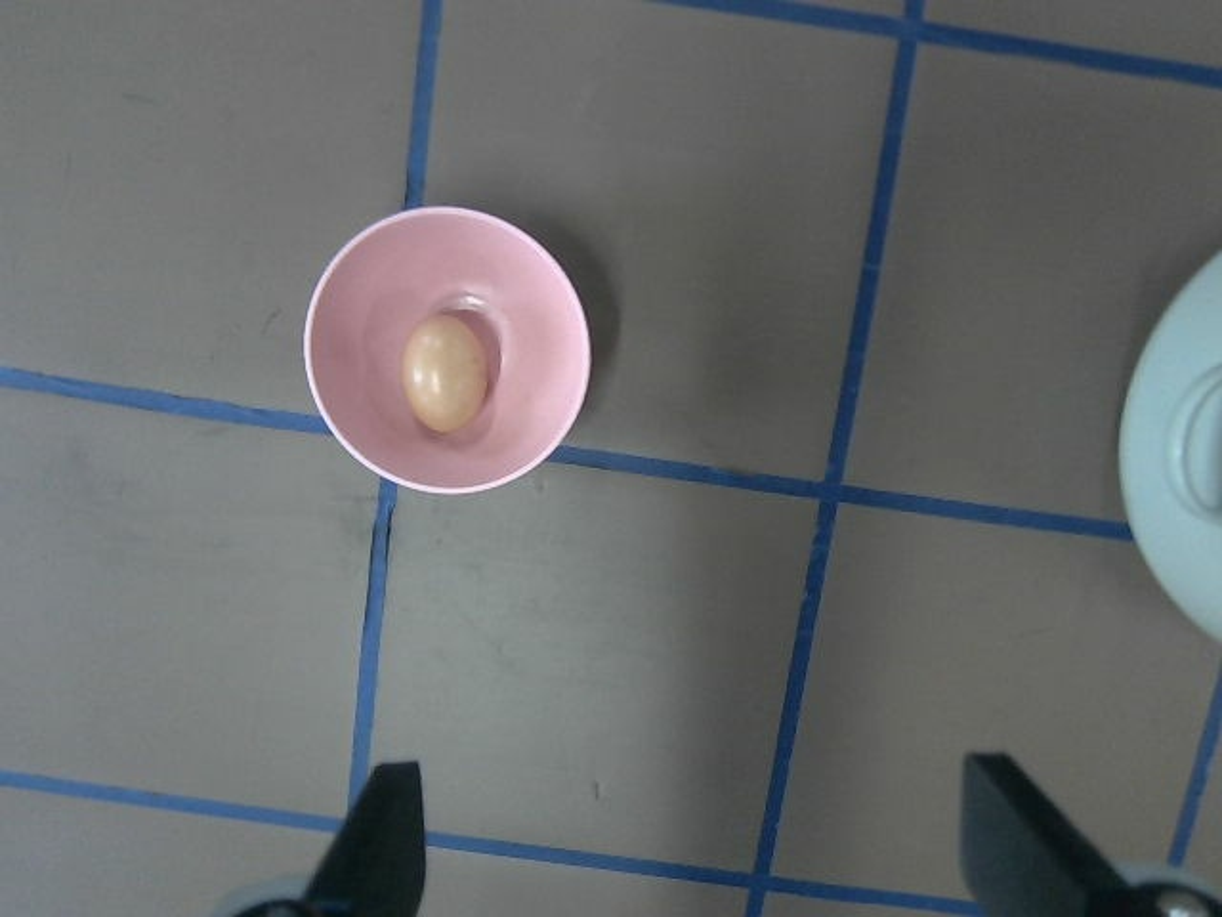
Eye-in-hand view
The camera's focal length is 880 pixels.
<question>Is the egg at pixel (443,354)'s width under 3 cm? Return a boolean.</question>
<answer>false</answer>
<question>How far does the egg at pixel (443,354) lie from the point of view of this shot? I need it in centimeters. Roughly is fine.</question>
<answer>45 cm</answer>
